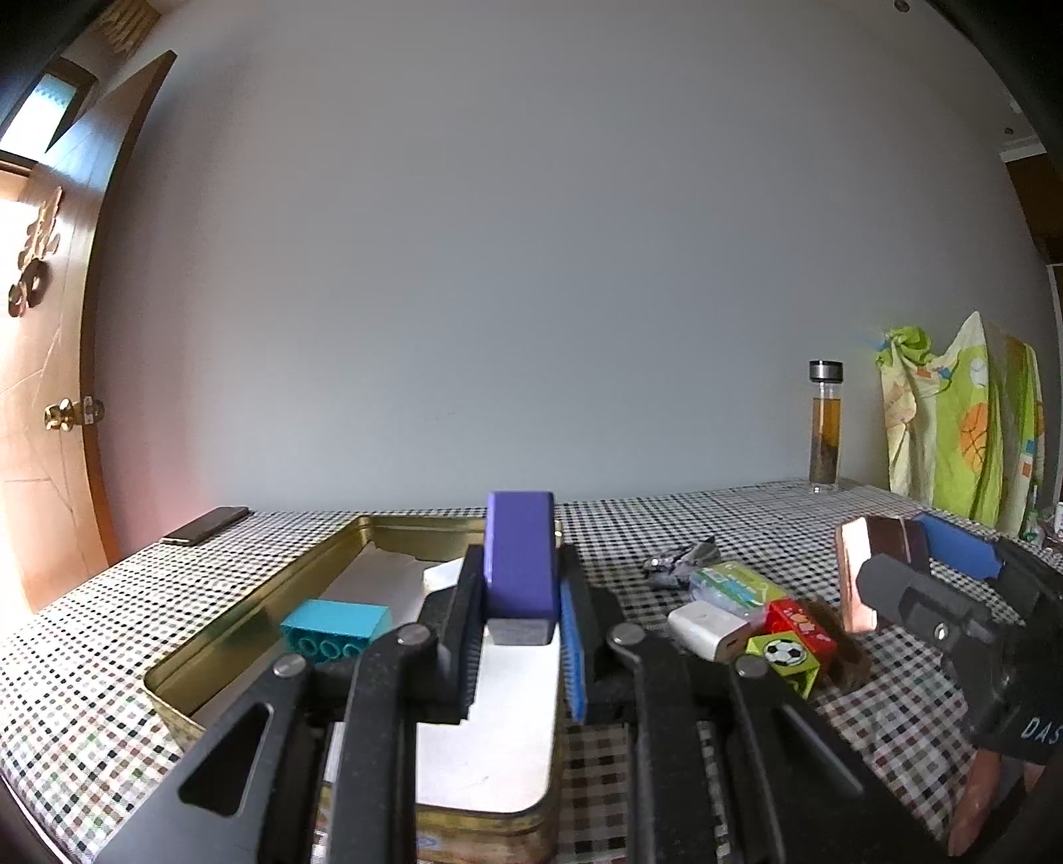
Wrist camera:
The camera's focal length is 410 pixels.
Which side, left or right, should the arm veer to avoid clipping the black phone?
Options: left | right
right
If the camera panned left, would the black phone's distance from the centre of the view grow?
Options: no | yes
no
